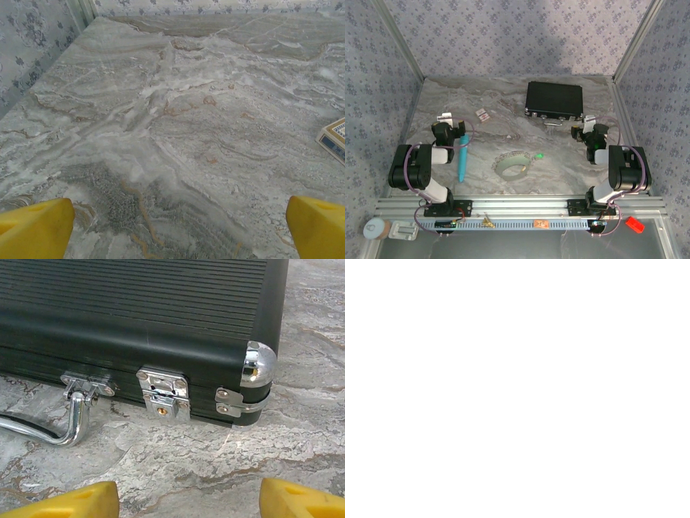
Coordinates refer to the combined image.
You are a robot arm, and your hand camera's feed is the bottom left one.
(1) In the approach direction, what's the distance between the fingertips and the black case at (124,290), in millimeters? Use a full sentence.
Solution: Depth-wise, along the approach, the black case at (124,290) lies in front of the fingers by 95 mm.
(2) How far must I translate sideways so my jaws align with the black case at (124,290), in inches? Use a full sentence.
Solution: The off-center distance of the black case at (124,290) from the gripper centerline is 1.4 in left.
